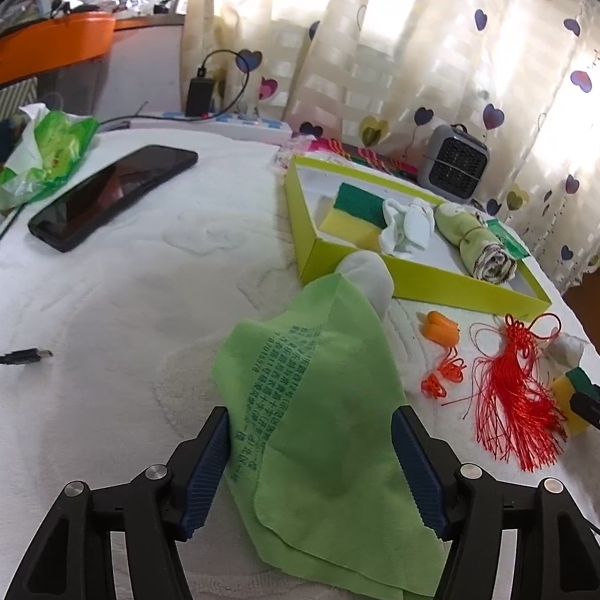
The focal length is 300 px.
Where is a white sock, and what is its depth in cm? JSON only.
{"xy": [369, 277], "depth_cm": 15.3}
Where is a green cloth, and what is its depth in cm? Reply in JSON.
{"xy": [317, 417], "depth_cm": 11.6}
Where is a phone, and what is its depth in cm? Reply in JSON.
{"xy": [112, 194], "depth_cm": 18.3}
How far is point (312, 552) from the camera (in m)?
0.095
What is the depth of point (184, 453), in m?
0.083
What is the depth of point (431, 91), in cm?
39.9
